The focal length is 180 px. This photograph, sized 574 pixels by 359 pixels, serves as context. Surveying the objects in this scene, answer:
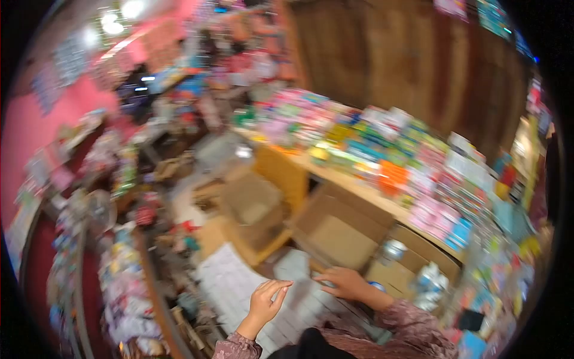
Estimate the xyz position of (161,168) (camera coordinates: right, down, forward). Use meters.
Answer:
(-1.727, -0.158, 2.270)

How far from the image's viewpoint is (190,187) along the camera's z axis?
82.95 inches

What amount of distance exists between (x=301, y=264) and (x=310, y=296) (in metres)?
0.30

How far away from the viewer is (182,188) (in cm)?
214.8

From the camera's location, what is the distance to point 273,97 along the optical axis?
4.394 feet

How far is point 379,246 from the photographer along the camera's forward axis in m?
0.70

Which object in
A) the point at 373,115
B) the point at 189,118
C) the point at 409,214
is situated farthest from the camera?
the point at 189,118

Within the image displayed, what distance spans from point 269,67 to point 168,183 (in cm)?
198.4

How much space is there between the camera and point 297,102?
117.1 cm

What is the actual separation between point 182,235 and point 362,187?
1.67m

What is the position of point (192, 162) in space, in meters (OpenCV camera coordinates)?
(-1.200, -0.230, 2.326)

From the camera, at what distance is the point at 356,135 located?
0.87 meters

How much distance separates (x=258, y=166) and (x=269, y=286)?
92.5 centimetres

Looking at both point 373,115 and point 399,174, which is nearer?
point 399,174

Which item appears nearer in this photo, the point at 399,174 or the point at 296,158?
the point at 399,174

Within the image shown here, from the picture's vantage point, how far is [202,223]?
1820mm

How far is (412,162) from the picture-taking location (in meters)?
0.68

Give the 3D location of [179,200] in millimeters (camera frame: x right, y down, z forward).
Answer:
(-1278, 279, 2088)

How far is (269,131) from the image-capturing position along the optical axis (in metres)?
1.15

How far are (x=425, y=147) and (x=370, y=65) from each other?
2081 mm

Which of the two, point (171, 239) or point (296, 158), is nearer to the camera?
point (296, 158)

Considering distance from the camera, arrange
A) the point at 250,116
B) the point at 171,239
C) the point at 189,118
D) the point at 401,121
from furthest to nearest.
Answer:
the point at 189,118, the point at 171,239, the point at 250,116, the point at 401,121

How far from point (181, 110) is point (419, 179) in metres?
2.07
